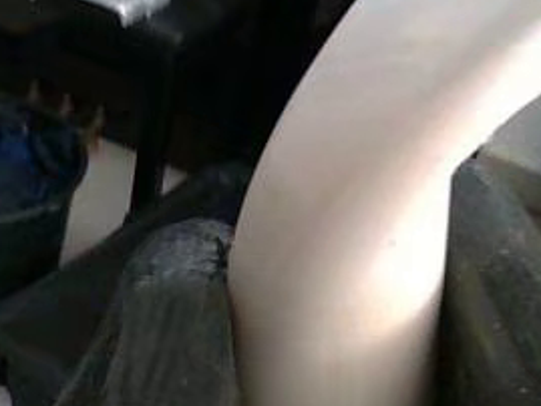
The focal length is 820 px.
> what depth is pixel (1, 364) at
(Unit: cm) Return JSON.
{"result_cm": 100.4}
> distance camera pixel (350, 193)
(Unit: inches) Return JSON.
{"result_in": 2.5}
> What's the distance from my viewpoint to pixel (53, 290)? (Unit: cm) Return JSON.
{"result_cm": 85.4}
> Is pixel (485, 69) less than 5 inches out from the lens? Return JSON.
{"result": true}
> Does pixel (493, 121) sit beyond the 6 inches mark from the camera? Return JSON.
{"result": false}
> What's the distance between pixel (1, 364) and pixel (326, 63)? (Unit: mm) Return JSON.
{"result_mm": 1022}
